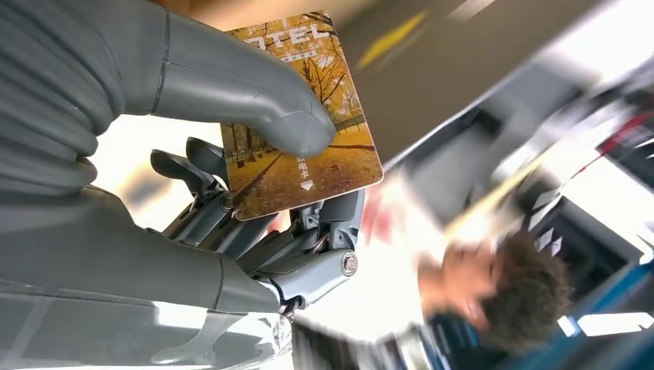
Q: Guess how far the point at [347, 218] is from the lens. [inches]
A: 5.3in
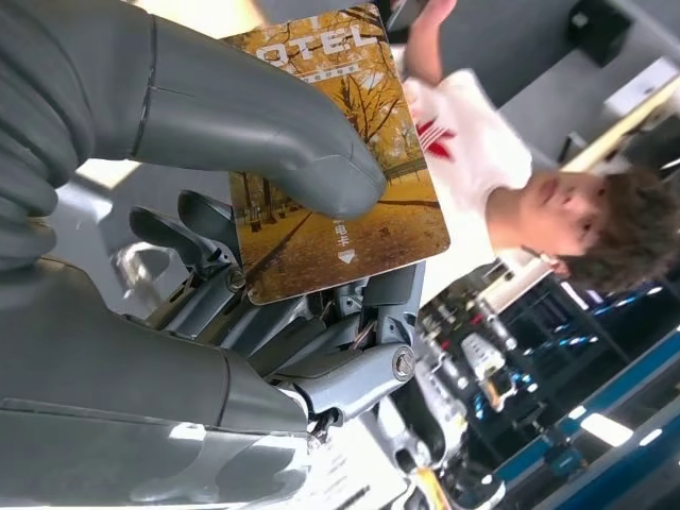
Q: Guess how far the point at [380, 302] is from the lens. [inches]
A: 5.3in
